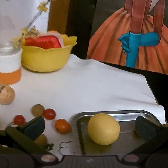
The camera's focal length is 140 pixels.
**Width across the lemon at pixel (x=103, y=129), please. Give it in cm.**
About 5.9 cm

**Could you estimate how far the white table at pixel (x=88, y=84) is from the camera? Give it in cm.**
About 43.3 cm

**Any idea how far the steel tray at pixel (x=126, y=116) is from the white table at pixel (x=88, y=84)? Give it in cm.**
About 16.4 cm

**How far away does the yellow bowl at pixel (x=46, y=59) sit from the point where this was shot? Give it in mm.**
About 391 mm

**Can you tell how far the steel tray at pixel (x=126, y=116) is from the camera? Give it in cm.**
About 31.8 cm

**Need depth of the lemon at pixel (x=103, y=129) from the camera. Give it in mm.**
About 228 mm

